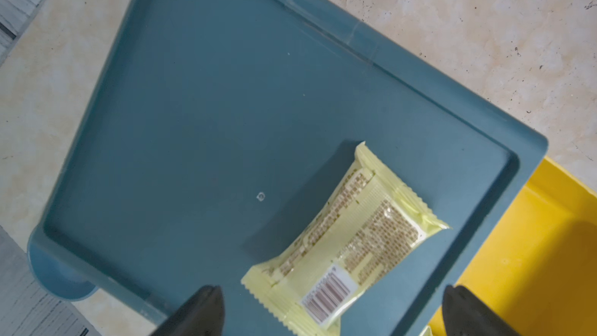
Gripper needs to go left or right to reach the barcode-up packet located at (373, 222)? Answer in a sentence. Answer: The barcode-up packet located at (373, 222) lies to the gripper's right.
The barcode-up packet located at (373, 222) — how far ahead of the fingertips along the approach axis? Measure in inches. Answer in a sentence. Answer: In the pointing direction, the distance still to close between the jaws and the barcode-up packet located at (373, 222) is 1.0 in.
